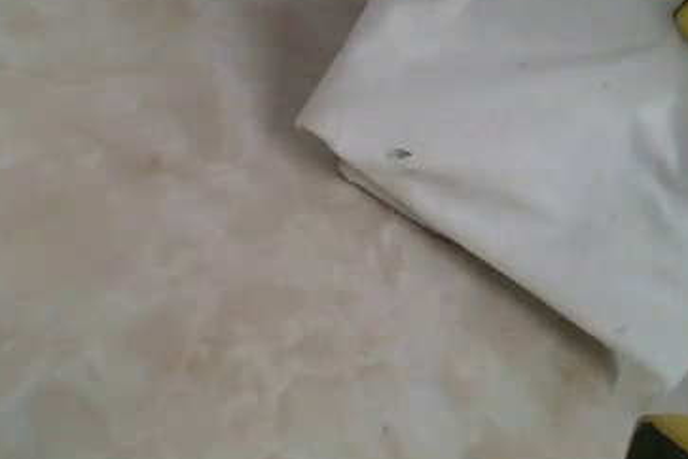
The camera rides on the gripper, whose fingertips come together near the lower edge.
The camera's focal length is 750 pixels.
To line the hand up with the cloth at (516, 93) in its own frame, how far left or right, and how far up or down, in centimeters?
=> 11.6 right, then 3.9 down
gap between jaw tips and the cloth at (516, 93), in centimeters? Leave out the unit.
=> 27.0
